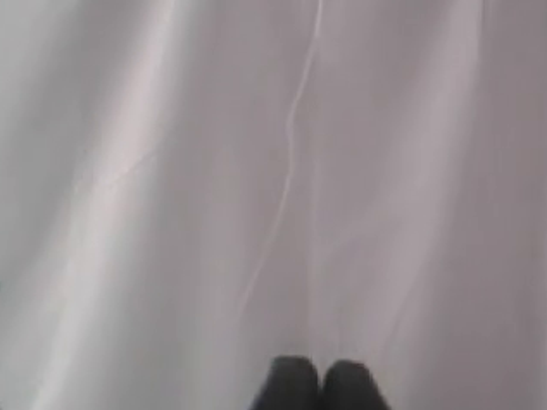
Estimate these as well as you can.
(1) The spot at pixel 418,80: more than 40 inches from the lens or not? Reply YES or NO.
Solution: NO.
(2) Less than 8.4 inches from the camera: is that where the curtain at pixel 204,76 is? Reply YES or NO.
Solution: NO.
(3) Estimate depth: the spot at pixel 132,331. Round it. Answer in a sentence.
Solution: The spot at pixel 132,331 has a depth from the camera of 18 inches.
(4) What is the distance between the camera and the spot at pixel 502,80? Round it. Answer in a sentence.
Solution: The estimated depth of the spot at pixel 502,80 from the camera is 18 inches.
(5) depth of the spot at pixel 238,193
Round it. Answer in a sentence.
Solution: The z-distance from the camera to the spot at pixel 238,193 is 18 inches.
